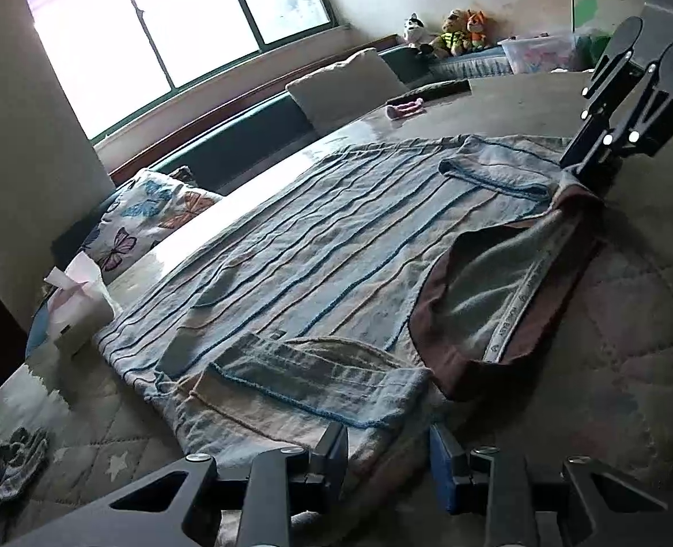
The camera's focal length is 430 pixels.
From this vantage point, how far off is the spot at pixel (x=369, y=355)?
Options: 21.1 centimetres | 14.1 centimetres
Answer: 21.1 centimetres
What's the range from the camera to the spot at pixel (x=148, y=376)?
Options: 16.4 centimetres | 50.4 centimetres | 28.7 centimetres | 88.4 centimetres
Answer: 28.7 centimetres
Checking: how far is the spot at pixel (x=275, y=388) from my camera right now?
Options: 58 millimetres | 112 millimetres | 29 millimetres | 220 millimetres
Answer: 220 millimetres
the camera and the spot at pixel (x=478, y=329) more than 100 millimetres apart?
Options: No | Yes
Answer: Yes
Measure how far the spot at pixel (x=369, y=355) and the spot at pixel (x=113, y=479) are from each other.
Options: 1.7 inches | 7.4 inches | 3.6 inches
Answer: 7.4 inches
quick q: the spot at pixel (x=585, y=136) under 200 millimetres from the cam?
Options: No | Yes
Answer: No
